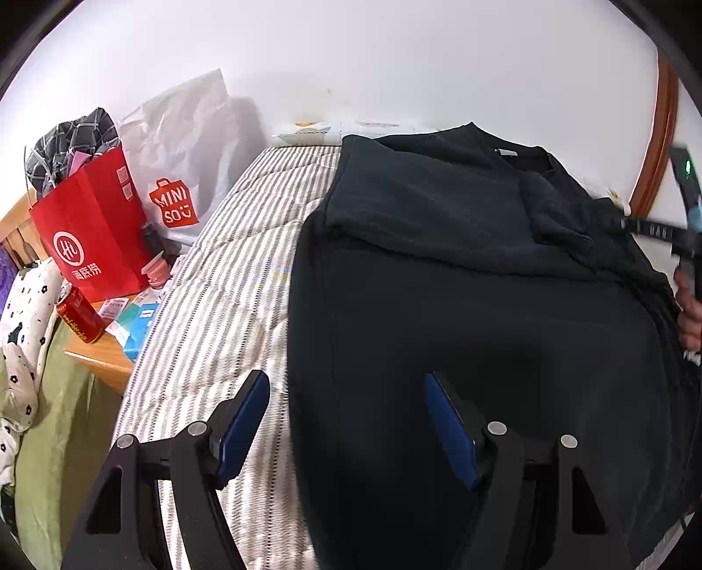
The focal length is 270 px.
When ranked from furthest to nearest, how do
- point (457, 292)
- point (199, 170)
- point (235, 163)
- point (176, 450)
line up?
point (235, 163), point (199, 170), point (457, 292), point (176, 450)

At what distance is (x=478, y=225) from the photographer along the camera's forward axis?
0.216 m

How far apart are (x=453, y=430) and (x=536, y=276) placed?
0.181m

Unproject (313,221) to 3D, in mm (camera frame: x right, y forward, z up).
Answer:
(-27, 210, 68)

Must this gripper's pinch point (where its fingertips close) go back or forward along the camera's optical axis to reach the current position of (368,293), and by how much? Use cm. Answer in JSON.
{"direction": "forward", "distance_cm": 4.6}

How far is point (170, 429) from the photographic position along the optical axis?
4.81 inches

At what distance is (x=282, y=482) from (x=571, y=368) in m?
0.197

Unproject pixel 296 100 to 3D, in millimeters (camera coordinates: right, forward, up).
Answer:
(-90, 369, 362)

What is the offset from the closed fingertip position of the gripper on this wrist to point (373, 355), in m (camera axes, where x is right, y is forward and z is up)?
(0.014, 0.020, 0.007)

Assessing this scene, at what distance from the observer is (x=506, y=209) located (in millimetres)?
250

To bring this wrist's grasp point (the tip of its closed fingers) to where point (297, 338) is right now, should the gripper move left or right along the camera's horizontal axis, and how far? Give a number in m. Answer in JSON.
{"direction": "left", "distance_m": 0.029}

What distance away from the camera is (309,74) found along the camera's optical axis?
0.333m

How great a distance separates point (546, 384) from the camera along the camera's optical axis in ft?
0.443

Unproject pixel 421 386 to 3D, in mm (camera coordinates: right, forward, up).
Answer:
(40, 139, -44)

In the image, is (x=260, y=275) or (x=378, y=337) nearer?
(x=378, y=337)

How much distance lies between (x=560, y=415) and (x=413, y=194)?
209mm

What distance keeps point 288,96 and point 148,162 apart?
262 millimetres

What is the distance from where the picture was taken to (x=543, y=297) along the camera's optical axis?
0.177m

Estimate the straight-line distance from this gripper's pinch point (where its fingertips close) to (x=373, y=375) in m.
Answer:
0.019

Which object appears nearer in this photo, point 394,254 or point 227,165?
point 394,254

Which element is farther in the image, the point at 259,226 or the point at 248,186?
the point at 248,186

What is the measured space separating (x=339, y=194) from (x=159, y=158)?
1.064 feet

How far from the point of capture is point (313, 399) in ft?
0.438

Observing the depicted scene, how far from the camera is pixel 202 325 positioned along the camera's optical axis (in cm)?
16.9

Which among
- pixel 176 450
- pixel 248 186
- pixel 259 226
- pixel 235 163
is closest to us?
pixel 176 450

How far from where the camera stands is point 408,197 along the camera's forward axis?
0.218 m

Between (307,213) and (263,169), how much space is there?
0.152 metres
